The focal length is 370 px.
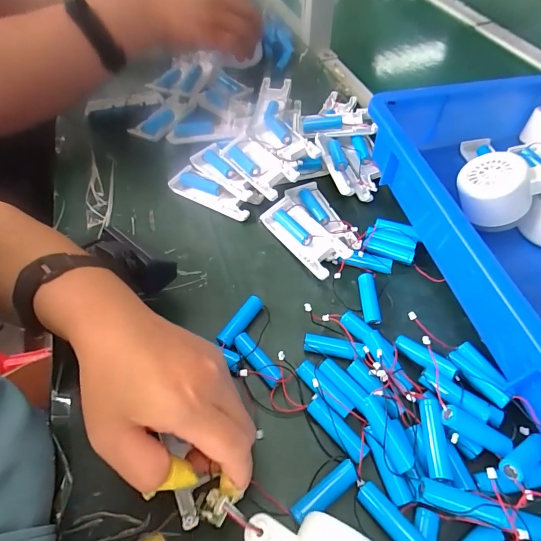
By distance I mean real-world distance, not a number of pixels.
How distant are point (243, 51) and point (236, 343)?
386 millimetres

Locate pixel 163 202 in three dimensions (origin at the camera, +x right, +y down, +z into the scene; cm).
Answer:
(-11.9, -7.6, 41.5)

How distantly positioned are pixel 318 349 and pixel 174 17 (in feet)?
1.450

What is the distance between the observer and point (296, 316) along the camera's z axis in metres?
0.328

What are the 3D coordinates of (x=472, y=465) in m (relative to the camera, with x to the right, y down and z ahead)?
(0.140, 0.135, 0.253)

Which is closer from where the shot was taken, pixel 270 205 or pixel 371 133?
pixel 270 205

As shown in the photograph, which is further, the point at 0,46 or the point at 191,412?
the point at 0,46

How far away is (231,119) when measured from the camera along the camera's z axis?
480 millimetres

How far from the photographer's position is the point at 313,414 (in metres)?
0.276

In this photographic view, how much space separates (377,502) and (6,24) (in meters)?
0.554

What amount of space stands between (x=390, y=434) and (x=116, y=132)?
18.19 inches

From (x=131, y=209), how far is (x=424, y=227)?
1.031ft

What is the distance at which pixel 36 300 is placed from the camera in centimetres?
25.4

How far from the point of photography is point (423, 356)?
290mm

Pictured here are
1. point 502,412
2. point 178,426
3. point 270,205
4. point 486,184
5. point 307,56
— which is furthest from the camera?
point 307,56

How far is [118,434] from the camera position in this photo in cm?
20.6

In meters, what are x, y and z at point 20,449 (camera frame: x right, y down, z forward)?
(-0.151, 0.108, 0.234)

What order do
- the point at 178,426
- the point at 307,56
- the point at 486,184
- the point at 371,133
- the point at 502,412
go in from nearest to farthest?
the point at 178,426 < the point at 502,412 < the point at 486,184 < the point at 371,133 < the point at 307,56

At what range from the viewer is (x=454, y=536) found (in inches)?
9.21

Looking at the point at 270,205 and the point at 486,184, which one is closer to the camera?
the point at 486,184

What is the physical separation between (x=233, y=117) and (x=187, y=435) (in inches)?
15.82

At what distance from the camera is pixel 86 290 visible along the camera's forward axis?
0.260 meters

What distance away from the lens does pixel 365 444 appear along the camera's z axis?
0.261 m
